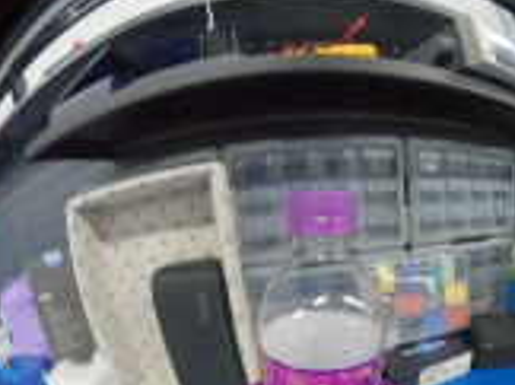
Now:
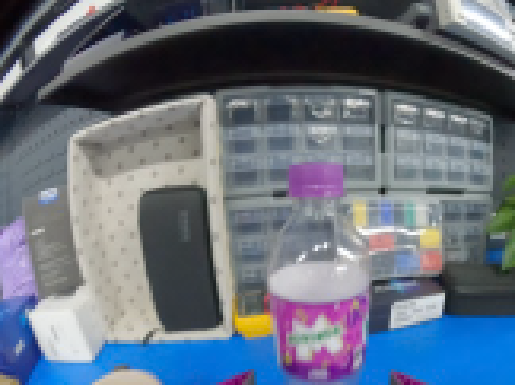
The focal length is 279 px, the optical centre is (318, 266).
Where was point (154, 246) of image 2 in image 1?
[172, 326]
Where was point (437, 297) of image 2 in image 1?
[464, 357]
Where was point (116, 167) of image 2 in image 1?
[121, 232]
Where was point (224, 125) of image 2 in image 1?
[235, 187]
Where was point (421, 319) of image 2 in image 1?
[449, 379]
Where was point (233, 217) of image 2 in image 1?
[252, 287]
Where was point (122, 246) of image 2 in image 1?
[137, 314]
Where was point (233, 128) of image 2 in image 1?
[246, 190]
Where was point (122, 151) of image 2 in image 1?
[126, 215]
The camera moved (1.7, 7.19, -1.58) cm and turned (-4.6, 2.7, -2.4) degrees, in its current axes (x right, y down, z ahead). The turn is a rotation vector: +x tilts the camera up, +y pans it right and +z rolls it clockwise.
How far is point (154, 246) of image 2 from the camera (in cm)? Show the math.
In image 1: (172, 326)
Lens distortion: too large to triangulate
Depth by eye: about 33.3 cm
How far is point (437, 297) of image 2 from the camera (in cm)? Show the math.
In image 1: (464, 357)
Lens distortion: too large to triangulate
Depth by eye: about 41.5 cm
